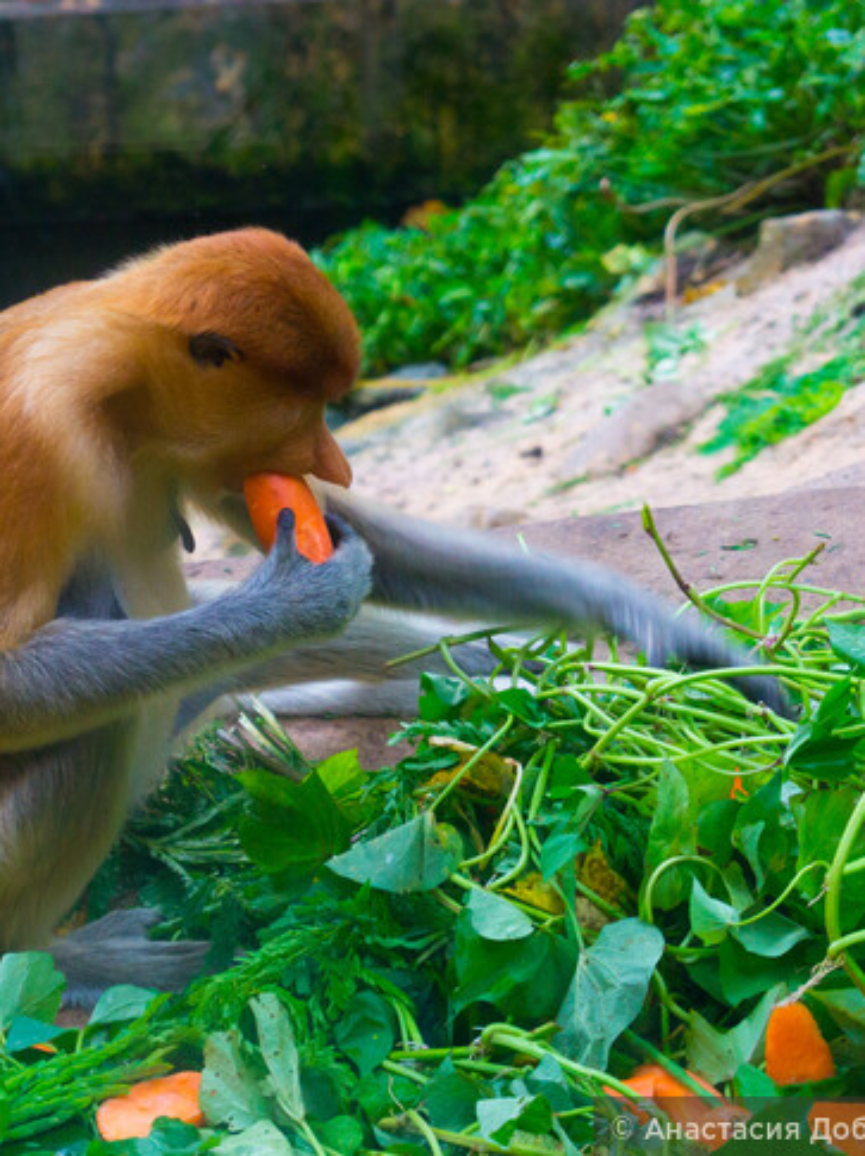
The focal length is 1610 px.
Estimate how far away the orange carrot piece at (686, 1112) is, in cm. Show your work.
Edge pixels: (635, 1071), (732, 1137)
True size ≈ 17.0 cm
Size in pixels = √((732 - 635)² + (1137 - 1071)²) = 117 px
Distance = focal length × true size / size in pixels = 1610 × 17.0 / 117 = 233.9 cm
